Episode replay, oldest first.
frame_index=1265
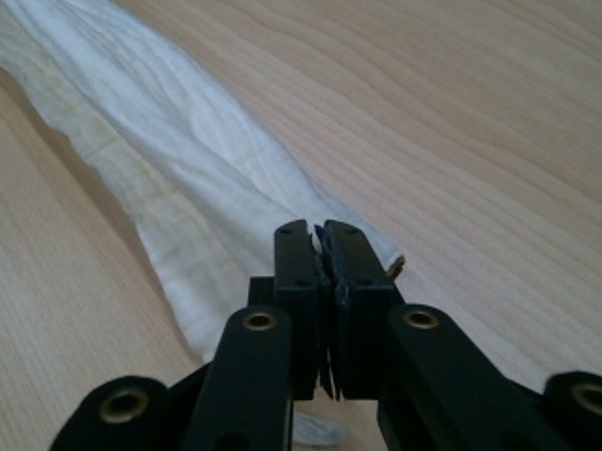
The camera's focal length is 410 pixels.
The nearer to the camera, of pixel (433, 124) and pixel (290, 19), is pixel (433, 124).
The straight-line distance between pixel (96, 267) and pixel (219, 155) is eight centimetres.
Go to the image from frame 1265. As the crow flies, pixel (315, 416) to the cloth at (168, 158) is thirteen centimetres.
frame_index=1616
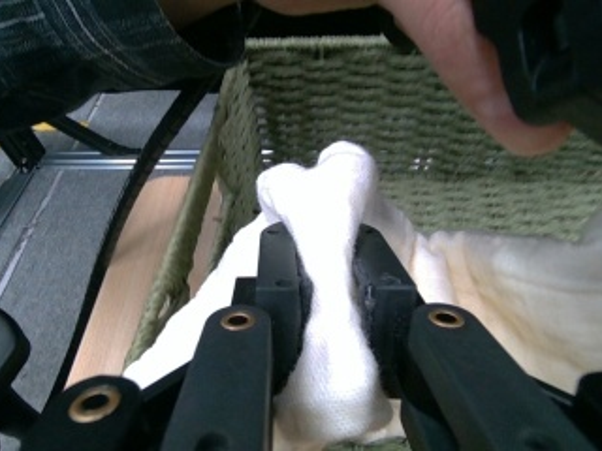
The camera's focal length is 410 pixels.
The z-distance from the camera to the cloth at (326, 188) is ten centimetres.
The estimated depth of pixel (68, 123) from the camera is one hundred twenty-two centimetres.
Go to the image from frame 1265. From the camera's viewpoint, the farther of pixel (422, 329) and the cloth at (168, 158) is the cloth at (168, 158).
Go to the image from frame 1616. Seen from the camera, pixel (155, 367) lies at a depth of eight centimetres.
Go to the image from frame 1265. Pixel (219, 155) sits nineteen centimetres from the camera.
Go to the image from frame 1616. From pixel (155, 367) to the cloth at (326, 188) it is six centimetres.
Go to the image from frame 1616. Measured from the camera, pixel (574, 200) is thirty-one centimetres away.
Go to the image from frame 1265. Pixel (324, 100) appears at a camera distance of twenty centimetres.
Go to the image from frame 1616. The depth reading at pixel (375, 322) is eight centimetres.
